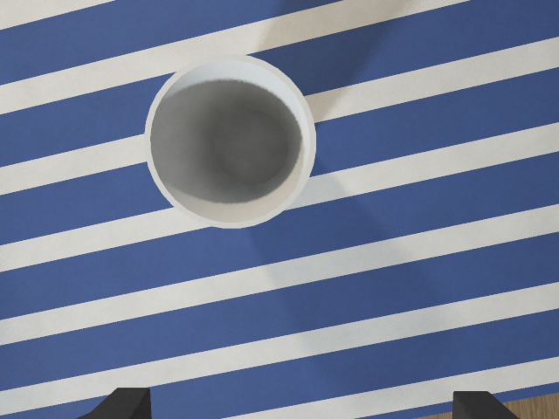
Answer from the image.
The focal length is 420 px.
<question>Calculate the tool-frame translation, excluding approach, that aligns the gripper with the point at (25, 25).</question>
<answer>Left by 195 millimeters / up by 161 millimeters.</answer>
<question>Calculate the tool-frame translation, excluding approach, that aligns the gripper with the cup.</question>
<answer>Left by 49 millimeters / up by 79 millimeters.</answer>
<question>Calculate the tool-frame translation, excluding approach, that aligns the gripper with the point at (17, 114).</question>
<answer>Left by 206 millimeters / up by 98 millimeters.</answer>
